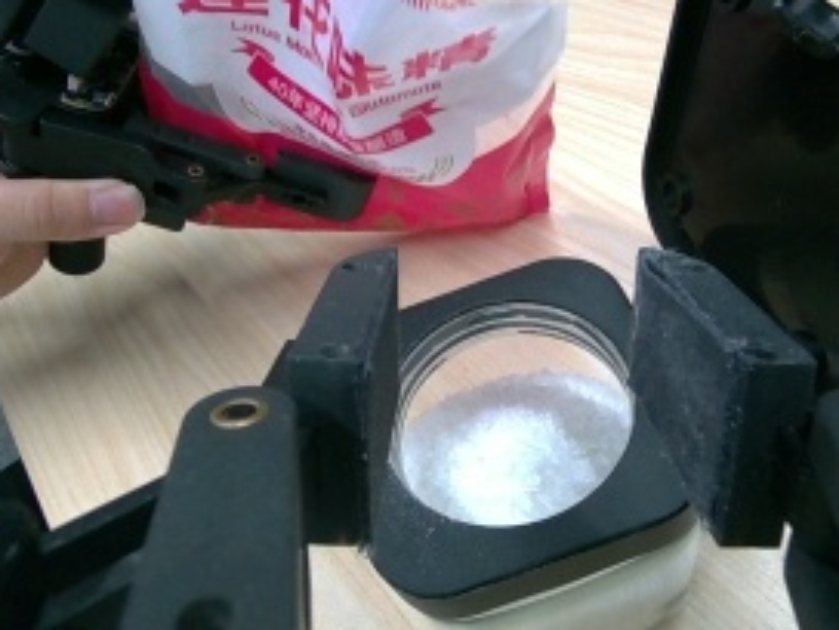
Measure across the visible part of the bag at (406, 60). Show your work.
Physical size ≈ 13.0 cm
Endpoints: (143, 60), (556, 60)
Size in the image = 556 − 143 = 413 px
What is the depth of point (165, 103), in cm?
22.5
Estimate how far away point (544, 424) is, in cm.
16.0
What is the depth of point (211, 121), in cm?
23.0
